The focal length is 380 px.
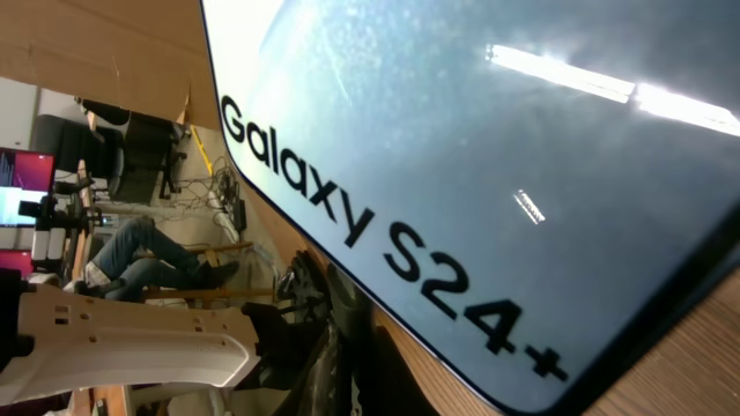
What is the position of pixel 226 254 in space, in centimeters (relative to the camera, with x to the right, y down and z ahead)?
(-87.1, 30.1, 231.7)

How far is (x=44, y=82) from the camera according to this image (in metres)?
0.58

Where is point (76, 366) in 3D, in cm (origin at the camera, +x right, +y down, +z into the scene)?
(-20.4, 11.3, 26.1)

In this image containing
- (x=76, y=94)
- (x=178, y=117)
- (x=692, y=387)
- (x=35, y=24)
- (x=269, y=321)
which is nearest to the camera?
(x=692, y=387)

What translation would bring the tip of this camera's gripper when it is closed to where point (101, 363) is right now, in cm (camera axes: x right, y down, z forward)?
(-19.5, 8.1, 17.8)

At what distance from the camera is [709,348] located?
25.5cm

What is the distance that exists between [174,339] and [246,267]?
197.1cm

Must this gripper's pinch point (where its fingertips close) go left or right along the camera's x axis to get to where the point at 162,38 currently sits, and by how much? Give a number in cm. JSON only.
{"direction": "left", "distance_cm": 35.4}

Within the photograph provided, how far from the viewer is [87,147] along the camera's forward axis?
2583 millimetres

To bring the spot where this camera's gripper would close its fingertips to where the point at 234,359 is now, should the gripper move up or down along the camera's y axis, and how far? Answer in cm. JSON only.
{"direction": "down", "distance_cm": 11.1}

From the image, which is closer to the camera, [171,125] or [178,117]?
[178,117]

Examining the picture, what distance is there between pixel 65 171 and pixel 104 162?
0.37 metres

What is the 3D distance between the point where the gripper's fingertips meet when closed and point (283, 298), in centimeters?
49.9

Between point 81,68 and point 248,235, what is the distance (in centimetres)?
168.1

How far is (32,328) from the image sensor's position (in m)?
0.24

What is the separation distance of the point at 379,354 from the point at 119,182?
10.666 feet

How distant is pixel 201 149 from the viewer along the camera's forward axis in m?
2.83

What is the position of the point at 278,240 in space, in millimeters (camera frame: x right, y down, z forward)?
(-157, 61, 664)

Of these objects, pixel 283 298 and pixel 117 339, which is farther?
pixel 283 298

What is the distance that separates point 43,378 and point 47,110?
3.28 metres

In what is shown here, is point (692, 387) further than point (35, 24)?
No

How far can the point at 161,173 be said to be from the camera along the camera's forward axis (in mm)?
3195

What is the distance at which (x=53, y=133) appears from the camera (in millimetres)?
2508

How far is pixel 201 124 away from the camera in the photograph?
75.9cm

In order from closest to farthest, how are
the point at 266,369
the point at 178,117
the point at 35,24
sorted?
the point at 266,369, the point at 35,24, the point at 178,117

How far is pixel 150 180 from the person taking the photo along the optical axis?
10.214ft
